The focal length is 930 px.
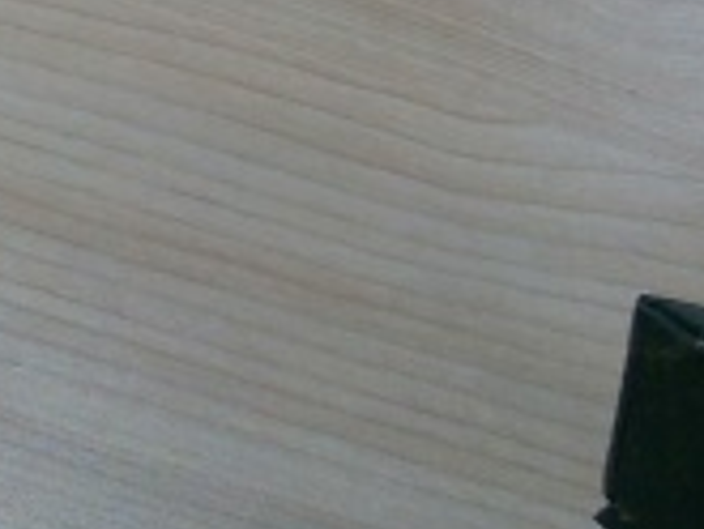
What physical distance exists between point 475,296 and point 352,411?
32mm

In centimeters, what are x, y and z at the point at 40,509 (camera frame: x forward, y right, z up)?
(12.2, -4.3, -3.4)

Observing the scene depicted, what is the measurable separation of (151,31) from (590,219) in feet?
0.291

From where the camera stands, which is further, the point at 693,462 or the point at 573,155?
the point at 573,155

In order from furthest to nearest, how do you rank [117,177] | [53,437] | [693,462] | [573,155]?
[573,155] > [117,177] > [53,437] > [693,462]

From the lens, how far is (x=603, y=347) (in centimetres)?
16.0

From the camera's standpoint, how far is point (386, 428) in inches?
5.61

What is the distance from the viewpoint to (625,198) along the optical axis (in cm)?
18.0

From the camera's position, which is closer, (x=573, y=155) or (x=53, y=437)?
(x=53, y=437)

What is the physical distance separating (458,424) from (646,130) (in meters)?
0.078

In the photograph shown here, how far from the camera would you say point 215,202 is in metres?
0.159

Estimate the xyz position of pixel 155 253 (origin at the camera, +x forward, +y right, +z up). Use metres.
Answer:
(0.150, -0.032, 0.002)

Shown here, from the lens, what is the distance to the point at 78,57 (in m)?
0.171

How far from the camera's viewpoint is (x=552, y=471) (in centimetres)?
14.5

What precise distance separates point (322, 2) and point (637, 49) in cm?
6.5

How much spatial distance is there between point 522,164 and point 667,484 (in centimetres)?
9.3

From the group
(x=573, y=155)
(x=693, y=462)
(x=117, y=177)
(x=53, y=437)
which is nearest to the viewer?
(x=693, y=462)

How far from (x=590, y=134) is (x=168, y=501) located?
10.9 cm

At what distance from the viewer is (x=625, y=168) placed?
7.27 inches

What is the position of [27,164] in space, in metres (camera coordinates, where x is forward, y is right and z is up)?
(0.154, -0.056, 0.018)

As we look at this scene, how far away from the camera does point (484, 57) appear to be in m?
0.194

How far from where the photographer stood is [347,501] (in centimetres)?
13.4
